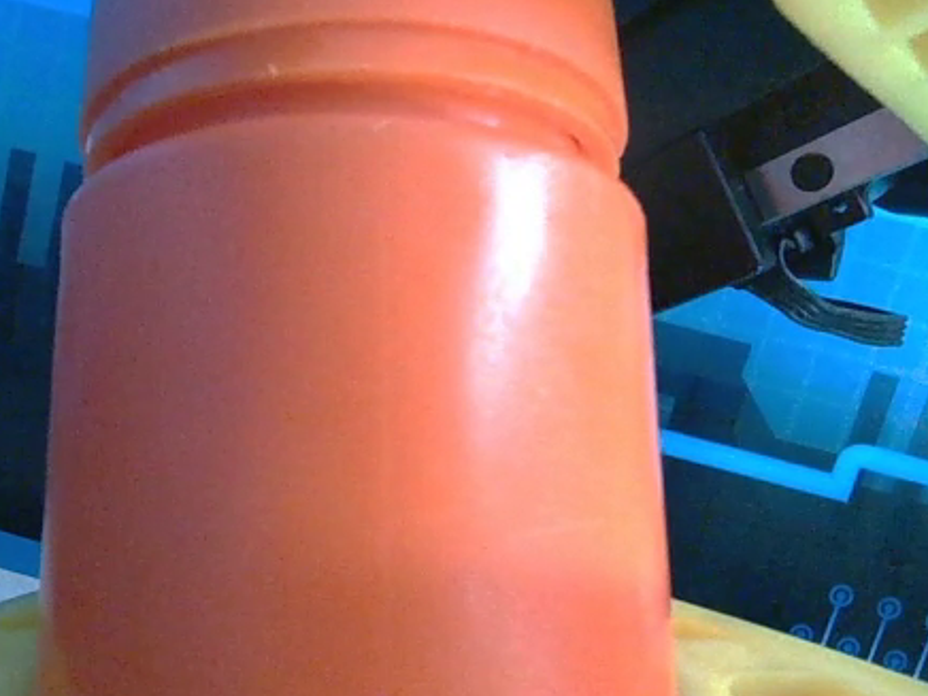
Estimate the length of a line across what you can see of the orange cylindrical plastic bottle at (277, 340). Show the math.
Real span ~ 4.5 cm
Edge pixels: (58, 340), (650, 340)
Apparent span = 650 - 58 = 592 px
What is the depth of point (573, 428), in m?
0.055
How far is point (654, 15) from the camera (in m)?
0.130
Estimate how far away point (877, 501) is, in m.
0.609
